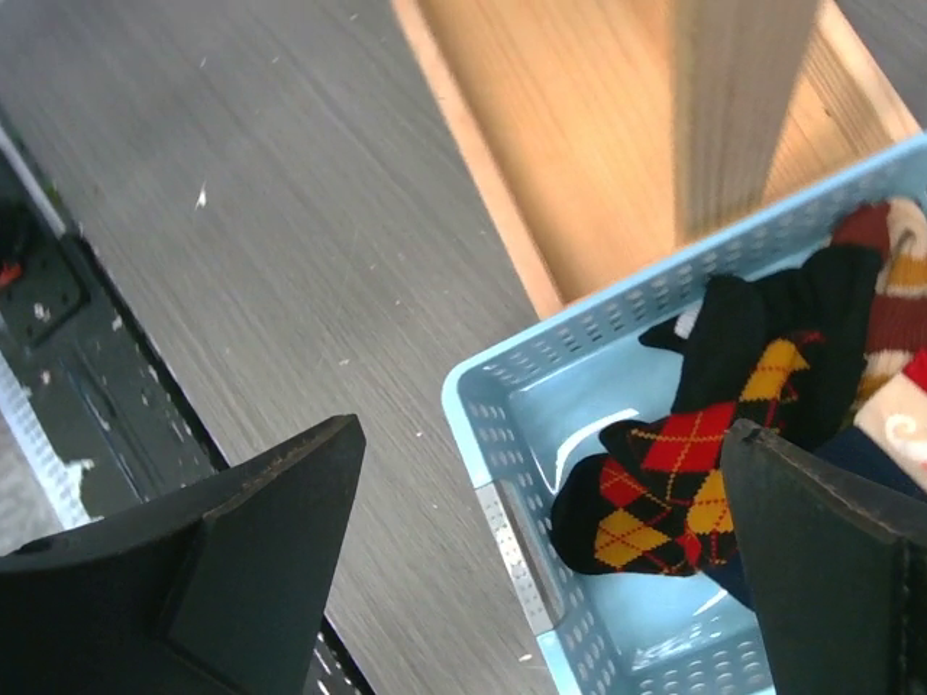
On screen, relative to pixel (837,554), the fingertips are higher.
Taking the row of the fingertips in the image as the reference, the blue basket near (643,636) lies below it.
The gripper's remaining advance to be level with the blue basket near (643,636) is 3.0 cm.
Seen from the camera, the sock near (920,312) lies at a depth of 32.7 cm.
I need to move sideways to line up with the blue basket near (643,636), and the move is 6.1 cm to the right.
